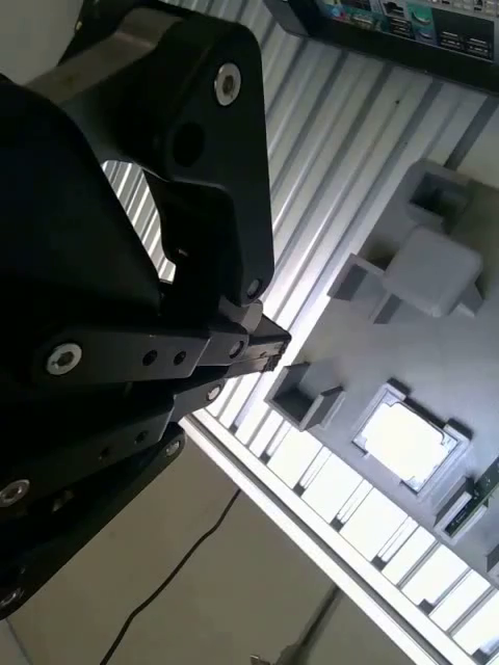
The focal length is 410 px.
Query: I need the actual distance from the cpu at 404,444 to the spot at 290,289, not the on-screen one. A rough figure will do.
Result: 15 cm
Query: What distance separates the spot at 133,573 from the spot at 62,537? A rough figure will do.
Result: 187 cm
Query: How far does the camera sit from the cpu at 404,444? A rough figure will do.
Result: 28 cm
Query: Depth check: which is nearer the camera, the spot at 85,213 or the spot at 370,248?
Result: the spot at 85,213
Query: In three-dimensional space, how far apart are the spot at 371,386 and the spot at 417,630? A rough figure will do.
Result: 18 cm
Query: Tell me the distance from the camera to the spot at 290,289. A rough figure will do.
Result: 35 cm
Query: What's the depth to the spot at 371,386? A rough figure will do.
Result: 31 cm
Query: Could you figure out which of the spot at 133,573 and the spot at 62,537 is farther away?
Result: the spot at 133,573
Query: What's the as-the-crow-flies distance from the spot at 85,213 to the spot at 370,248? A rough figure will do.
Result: 27 cm
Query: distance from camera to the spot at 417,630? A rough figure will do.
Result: 30 cm
